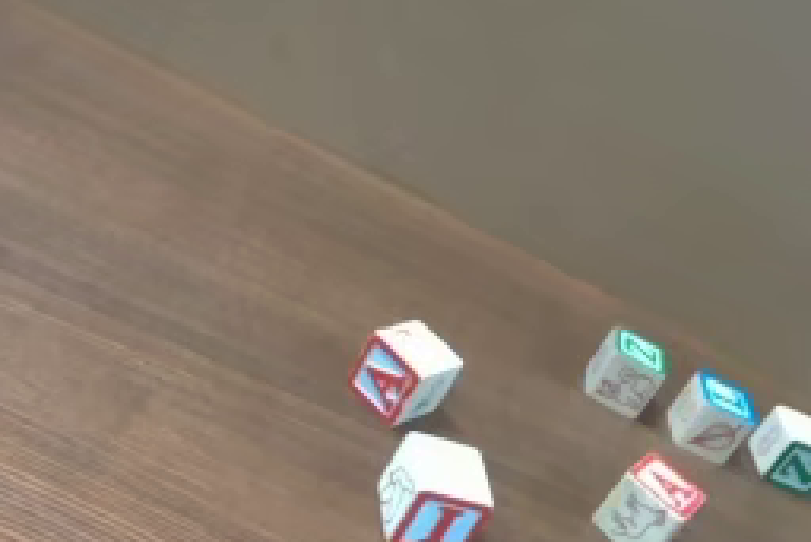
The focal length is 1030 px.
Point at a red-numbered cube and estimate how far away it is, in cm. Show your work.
Location: (407, 369)
Endpoints: (372, 408), (435, 337)
Size in pixels = √((435 − 372)² + (408 − 337)²) = 95 px
True size ≈ 3.9 cm
Distance = focal length × true size / size in pixels = 1030 × 3.9 / 95 = 42.3 cm
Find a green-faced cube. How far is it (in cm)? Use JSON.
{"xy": [793, 451], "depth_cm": 52.5}
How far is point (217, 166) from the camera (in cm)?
54.1
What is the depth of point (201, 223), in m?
0.49
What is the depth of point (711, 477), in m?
0.51
